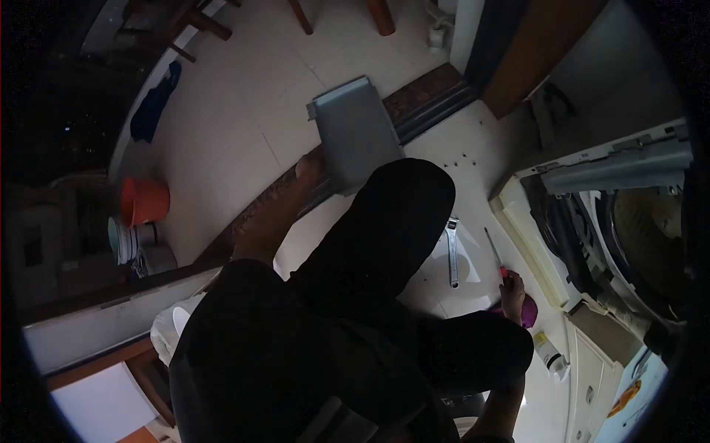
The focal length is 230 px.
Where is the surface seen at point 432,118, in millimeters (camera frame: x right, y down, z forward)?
(236, -303, 599)

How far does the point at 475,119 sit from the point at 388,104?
0.274 m

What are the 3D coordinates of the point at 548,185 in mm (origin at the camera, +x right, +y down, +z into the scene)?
(420, -73, 351)

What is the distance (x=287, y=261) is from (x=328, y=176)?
29.6cm

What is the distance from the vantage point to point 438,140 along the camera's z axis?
59.8 centimetres

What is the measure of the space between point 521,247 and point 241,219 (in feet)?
3.099

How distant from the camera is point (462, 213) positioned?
1.937ft

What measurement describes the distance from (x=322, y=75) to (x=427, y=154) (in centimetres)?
47.1

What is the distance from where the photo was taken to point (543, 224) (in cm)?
44.9

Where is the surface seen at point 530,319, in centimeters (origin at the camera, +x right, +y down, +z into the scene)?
(59.1, 33.3, 52.8)

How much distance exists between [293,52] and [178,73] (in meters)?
0.962

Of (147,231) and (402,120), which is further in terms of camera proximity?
(147,231)

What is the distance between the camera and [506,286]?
0.513 metres

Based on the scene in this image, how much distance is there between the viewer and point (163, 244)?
956 millimetres

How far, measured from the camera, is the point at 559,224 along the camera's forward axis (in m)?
0.400

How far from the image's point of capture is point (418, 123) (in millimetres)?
609

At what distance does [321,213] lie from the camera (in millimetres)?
687

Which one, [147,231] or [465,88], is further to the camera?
[147,231]

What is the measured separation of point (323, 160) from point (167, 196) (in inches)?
40.76

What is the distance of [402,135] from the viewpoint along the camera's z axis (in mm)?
619
